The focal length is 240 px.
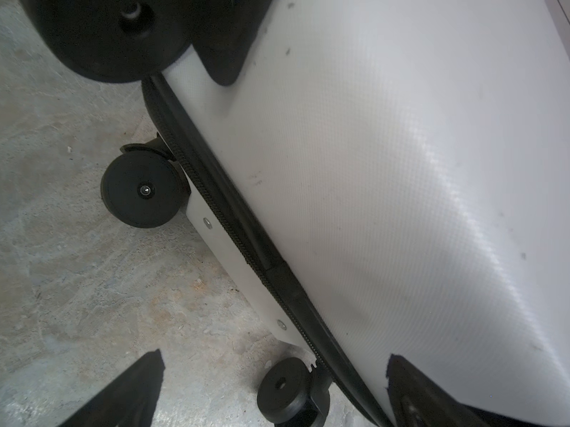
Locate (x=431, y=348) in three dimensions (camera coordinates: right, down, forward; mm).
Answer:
(55, 48, 90)

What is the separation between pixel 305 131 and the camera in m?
0.080

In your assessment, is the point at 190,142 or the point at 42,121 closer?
the point at 190,142

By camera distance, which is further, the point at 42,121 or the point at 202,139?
the point at 42,121

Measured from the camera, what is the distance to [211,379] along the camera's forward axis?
22.0 centimetres

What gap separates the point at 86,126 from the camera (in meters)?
0.211

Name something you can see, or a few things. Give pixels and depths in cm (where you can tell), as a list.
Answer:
- black zipper band (239, 237)
- luggage (387, 185): 7.5 cm
- bare floor (36, 259): 17.5 cm

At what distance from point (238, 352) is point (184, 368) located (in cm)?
5.2

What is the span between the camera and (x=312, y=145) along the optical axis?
8.1cm

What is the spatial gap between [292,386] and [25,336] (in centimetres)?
21.2

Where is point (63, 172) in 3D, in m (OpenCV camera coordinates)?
(-0.186, -0.033, 0.196)

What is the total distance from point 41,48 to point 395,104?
29.7 centimetres

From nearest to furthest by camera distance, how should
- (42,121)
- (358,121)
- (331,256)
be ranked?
1. (358,121)
2. (331,256)
3. (42,121)

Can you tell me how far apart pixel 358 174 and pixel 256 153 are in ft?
0.132

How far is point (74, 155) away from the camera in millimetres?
202

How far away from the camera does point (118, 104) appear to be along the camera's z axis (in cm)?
22.7

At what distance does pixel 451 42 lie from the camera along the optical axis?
0.087 meters

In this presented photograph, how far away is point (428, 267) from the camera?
0.258ft
